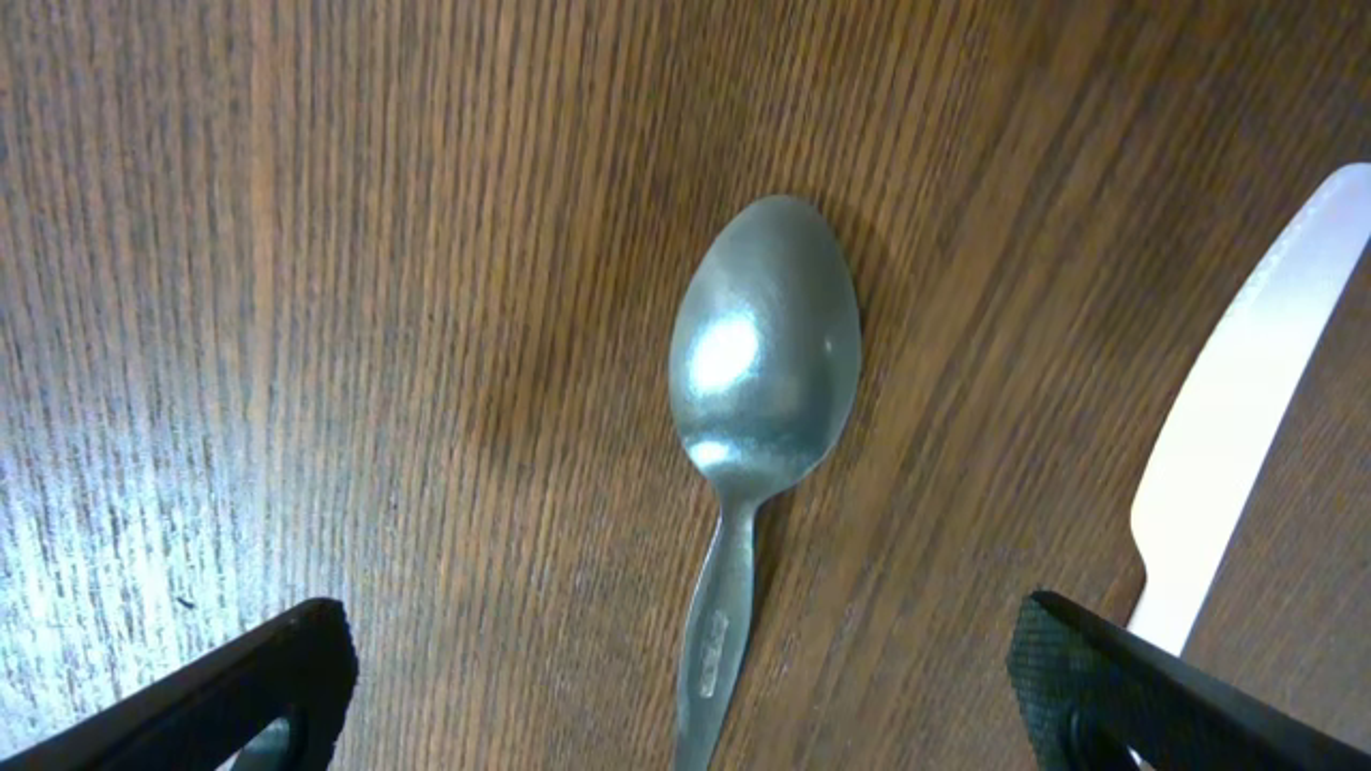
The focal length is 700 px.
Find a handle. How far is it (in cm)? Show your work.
Pixel: (720, 607)
Edge pixels: (687, 633), (746, 643)
Apparent size = √((746 − 687)² + (643 − 633)²) = 60 px
True size ≈ 1.1 cm
Depth = focal length × true size ÷ apparent size = 700 × 1.1 ÷ 60 = 12.8 cm
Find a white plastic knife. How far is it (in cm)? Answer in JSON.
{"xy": [1226, 416], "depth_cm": 13.2}
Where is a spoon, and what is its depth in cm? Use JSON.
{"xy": [767, 330], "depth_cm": 9.8}
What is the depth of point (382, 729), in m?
0.134
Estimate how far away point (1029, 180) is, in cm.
11.0
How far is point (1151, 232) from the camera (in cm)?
11.7
